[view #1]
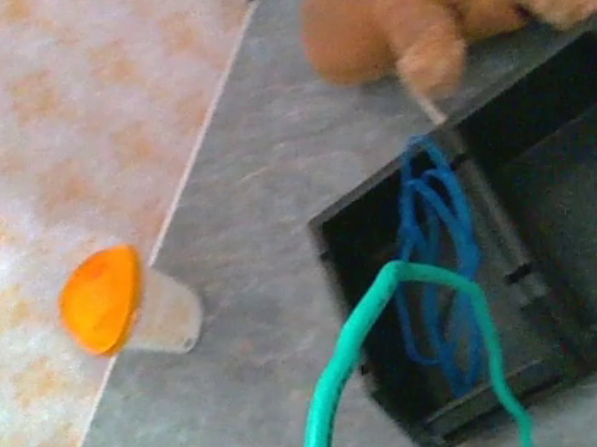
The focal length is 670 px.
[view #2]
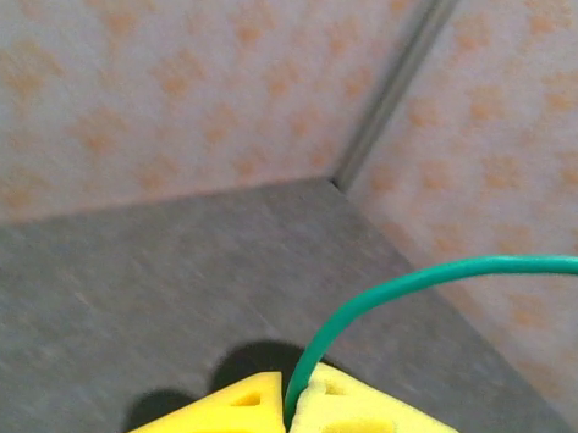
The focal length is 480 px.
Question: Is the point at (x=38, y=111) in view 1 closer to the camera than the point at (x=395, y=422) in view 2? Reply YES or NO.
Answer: NO

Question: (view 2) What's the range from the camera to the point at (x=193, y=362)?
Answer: 0.428 metres

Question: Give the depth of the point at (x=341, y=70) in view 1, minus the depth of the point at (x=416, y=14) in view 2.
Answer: -0.108 metres

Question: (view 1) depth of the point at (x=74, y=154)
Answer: 0.726 metres

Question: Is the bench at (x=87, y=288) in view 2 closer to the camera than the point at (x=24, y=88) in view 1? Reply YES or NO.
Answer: YES

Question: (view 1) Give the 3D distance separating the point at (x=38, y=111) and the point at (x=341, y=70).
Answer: 0.338 metres

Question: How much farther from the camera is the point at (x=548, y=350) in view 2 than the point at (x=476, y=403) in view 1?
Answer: 0.215 metres

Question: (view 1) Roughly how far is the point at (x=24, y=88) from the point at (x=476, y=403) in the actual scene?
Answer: 0.529 metres

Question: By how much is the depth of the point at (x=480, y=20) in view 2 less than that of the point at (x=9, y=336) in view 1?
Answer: 0.097 metres

